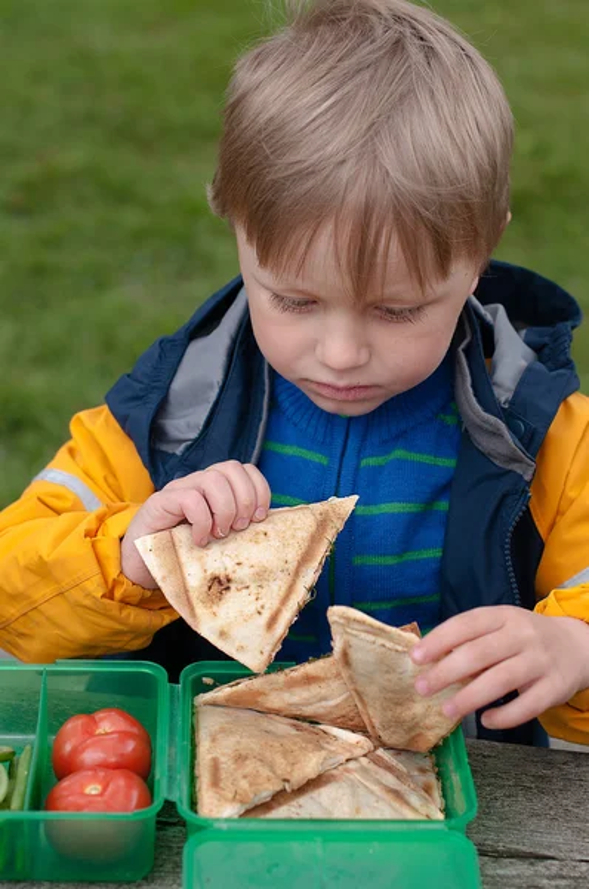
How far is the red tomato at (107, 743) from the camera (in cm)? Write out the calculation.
Edge pixels: (52, 743), (150, 743)
Physical span ≈ 4.1 cm
Span in the image = 150 − 52 = 98 px
Focal length ≈ 1900 px
Distance from the camera = focal length × physical span ÷ span in the image = 1900 × 4.1 ÷ 98 = 79.5 cm
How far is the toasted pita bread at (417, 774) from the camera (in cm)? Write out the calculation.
Edge pixels: (377, 751), (443, 812)
Physical span ≈ 3.8 cm
Span in the image = √((443 − 377)² + (812 − 751)²) = 90 px
Distance from the camera = focal length × physical span ÷ span in the image = 1900 × 3.8 ÷ 90 = 80.2 cm
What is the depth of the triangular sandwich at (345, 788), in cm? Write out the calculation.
Edge pixels: (249, 811), (443, 811)
Physical span ≈ 8.0 cm
Span in the image = 443 − 249 = 194 px
Distance from the camera = focal length × physical span ÷ span in the image = 1900 × 8.0 ÷ 194 = 78.4 cm
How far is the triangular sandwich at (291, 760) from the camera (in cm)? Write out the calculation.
Edge pixels: (195, 748), (372, 748)
Physical span ≈ 7.4 cm
Span in the image = 372 − 195 = 177 px
Distance from the camera = focal length × physical span ÷ span in the image = 1900 × 7.4 ÷ 177 = 79.4 cm
